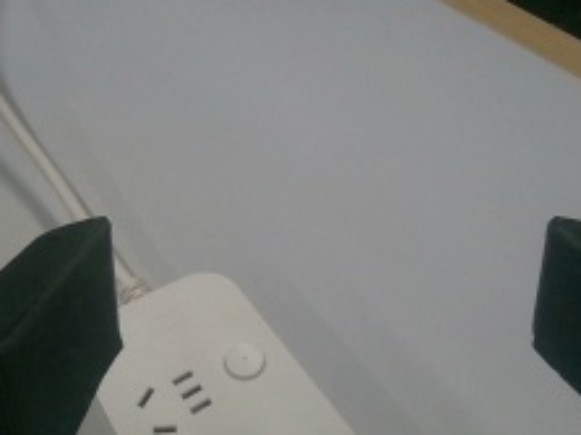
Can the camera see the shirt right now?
No

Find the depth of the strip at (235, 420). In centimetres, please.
Approx. 19.5 centimetres

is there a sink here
No

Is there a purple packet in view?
No

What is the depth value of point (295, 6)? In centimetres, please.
Approx. 47.6 centimetres

